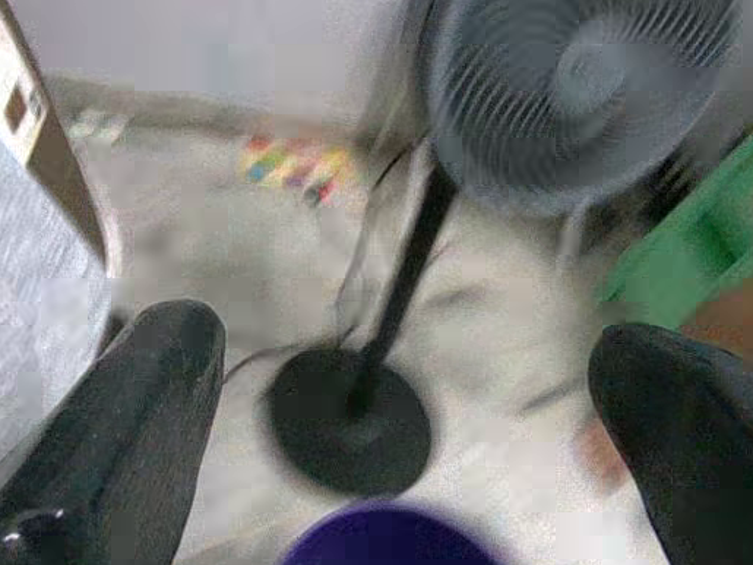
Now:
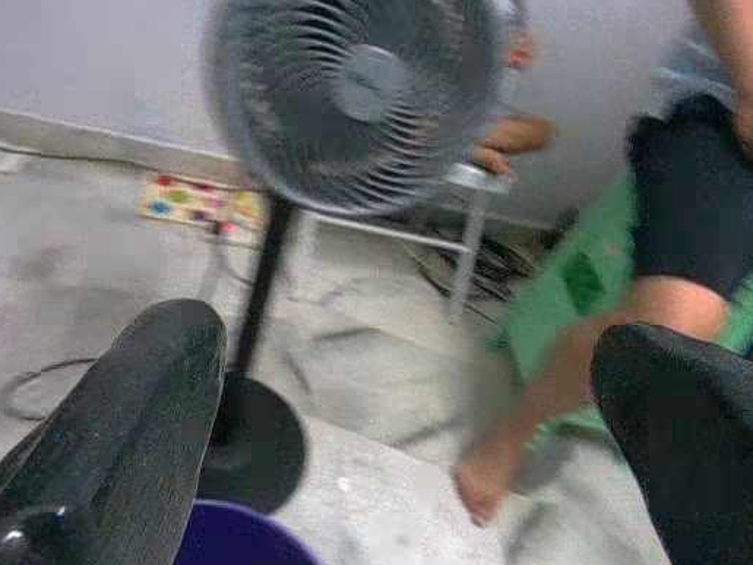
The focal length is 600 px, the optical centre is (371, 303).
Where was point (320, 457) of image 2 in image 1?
[446, 430]
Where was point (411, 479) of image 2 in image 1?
[536, 448]
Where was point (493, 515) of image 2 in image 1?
[619, 483]
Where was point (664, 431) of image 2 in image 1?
on the gripper
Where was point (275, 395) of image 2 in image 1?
[397, 368]
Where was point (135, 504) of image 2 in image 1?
on the gripper
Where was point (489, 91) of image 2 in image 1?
[713, 72]
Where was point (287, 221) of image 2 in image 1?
[447, 208]
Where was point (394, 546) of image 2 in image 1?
[527, 518]
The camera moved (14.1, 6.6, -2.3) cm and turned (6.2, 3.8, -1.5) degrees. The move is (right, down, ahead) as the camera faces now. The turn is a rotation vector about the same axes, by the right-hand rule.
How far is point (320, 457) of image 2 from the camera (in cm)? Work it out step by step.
In image 1: (446, 430)
Lens distortion: small
Without the rotation = (446, 430) rotated by (-6.2, -3.8, 1.5) degrees = (403, 500)
Disparity in x = 403 − 320 = 83 px
Pixels from centre = 403 − 371 = 32 px
Depth = (focal length × move right − pixels from centre × move ahead) ÷ disparity = (600 × 14.1 − 32 × (-2.3)) ÷ 83 = (8460 − (-73.6)) ÷ 83 = 8533.6 ÷ 83 = 102.8 cm
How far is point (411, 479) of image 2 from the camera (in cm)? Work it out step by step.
In image 1: (536, 448)
Lens distortion: small
Without the rotation = (536, 448) rotated by (-6.2, -3.8, 1.5) degrees = (494, 520)
Disparity in x = 494 − 411 = 83 px
Pixels from centre = 494 − 371 = 123 px
Depth = (focal length × move right − pixels from centre × move ahead) ÷ disparity = (600 × 14.1 − 123 × (-2.3)) ÷ 83 = (8460 − (-282.9)) ÷ 83 = 8742.9 ÷ 83 = 105.3 cm
